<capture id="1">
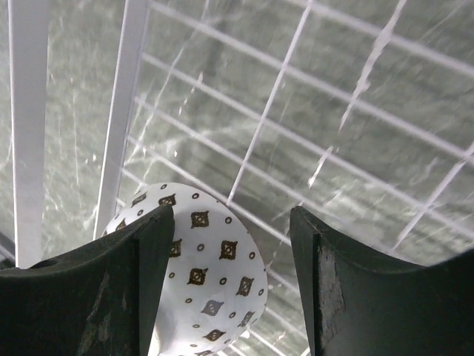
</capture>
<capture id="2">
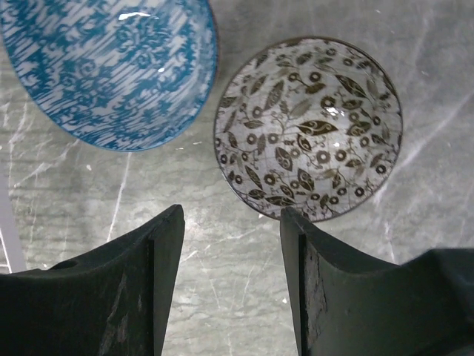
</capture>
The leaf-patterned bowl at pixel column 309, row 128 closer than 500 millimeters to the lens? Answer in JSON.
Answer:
{"estimate": true}
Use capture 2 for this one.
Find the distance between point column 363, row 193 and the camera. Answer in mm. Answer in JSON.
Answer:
{"estimate_mm": 192}
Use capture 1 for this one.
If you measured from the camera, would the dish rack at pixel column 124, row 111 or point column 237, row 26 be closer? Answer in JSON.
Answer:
{"estimate": "point column 237, row 26"}
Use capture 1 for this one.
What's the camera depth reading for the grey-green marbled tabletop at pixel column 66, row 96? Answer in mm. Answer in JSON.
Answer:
{"estimate_mm": 268}
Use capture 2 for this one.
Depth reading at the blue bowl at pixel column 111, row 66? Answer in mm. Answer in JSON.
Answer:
{"estimate_mm": 201}
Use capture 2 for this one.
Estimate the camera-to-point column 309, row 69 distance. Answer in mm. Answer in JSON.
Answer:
{"estimate_mm": 201}
